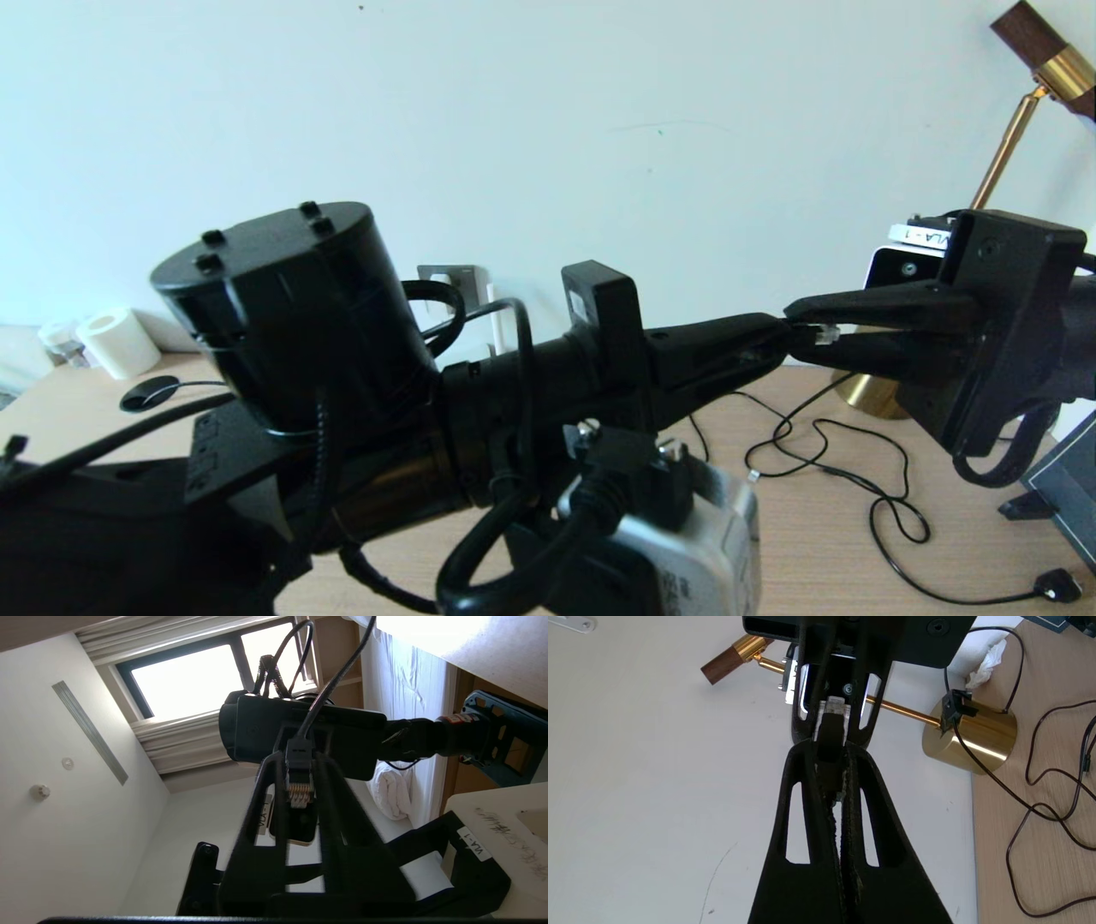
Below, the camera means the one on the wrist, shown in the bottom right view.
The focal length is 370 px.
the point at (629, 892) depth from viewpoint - 42.9 cm.
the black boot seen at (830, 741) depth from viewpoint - 12.5 cm.
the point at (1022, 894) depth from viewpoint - 51.2 cm.
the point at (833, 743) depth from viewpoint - 12.5 cm.
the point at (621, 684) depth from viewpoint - 57.7 cm.
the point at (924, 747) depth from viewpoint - 70.1 cm.
